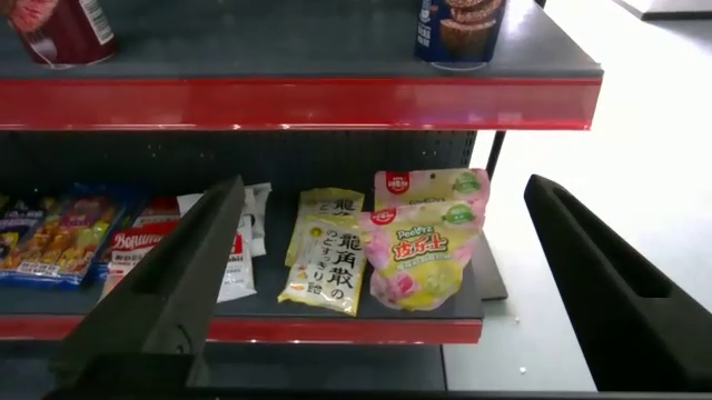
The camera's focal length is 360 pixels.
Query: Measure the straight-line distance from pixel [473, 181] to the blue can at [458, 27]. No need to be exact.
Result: 12 inches
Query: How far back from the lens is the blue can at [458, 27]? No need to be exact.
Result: 10 inches
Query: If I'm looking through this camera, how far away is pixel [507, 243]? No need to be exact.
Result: 54 inches
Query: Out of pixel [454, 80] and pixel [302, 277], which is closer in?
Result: Pixel [454, 80]
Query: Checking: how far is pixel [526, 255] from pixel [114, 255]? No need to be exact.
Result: 50 inches
